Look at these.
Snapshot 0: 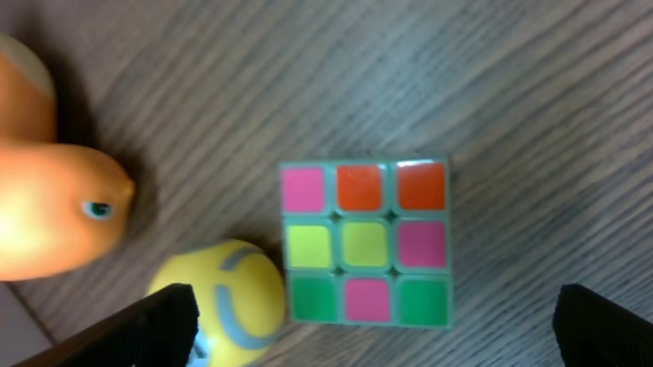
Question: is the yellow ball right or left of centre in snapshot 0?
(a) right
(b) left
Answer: b

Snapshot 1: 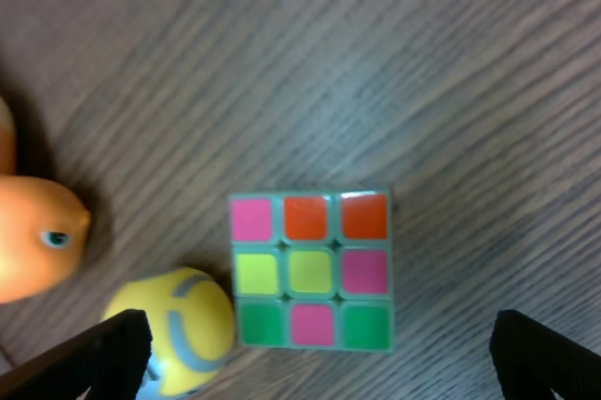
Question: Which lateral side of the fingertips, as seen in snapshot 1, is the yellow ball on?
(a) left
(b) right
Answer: a

